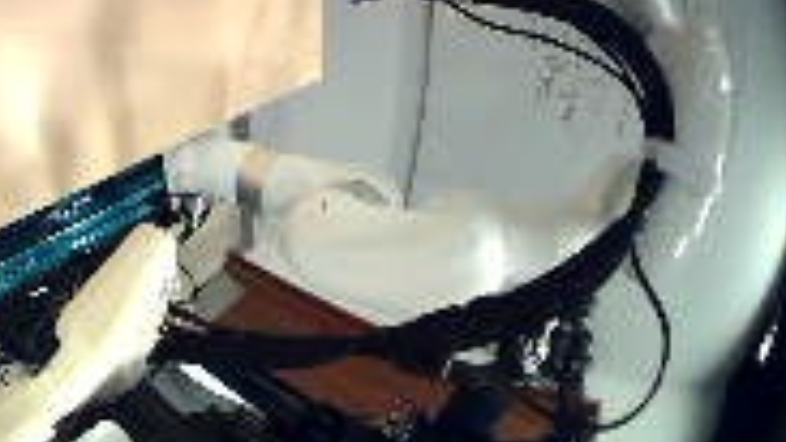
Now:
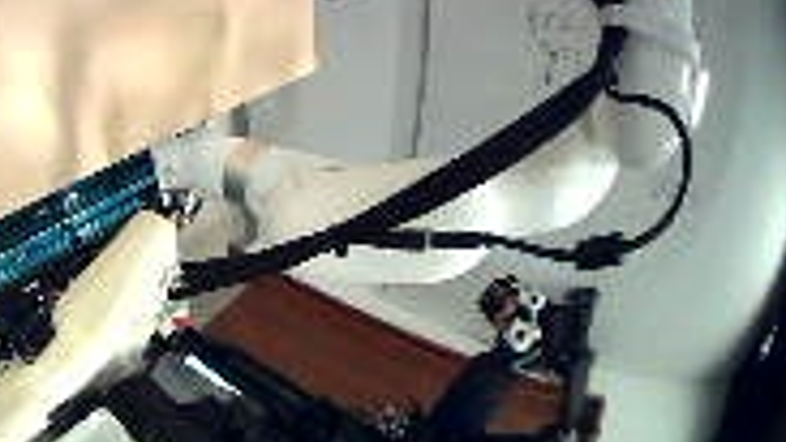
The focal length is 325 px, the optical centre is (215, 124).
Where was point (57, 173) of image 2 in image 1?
[64, 181]
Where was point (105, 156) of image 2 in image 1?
[113, 163]
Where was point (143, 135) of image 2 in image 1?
[152, 142]
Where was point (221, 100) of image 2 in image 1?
[229, 105]
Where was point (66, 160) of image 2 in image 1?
[72, 168]
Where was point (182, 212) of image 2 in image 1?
[190, 218]
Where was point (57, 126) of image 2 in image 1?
[62, 133]
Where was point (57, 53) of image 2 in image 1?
[67, 56]
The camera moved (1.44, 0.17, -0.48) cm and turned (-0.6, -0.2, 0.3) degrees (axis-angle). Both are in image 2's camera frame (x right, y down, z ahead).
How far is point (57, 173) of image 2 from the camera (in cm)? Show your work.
Match in image 1: (64, 181)
Lens distortion: too large to triangulate
Depth by eye ≈ 34.4 cm
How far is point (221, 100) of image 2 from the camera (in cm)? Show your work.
Match in image 1: (229, 105)
Lens distortion: small
Without the rotation = (229, 105) rotated by (0.6, 0.2, -0.3) degrees = (230, 102)
Disparity in x = 230 - 221 = 9 px, too small to triangulate
Depth by eye ≈ 52.3 cm
